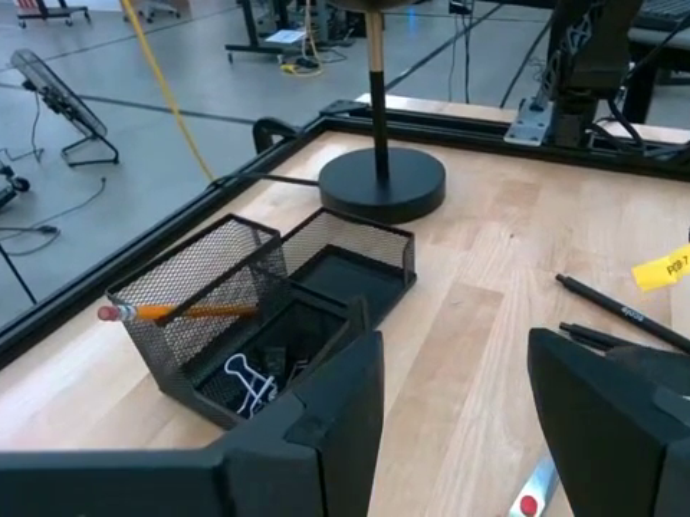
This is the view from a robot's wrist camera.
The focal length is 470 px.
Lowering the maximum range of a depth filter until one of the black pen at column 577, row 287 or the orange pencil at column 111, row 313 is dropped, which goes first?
the black pen

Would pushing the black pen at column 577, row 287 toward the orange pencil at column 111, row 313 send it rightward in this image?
no

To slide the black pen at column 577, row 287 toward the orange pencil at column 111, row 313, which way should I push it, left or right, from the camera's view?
left

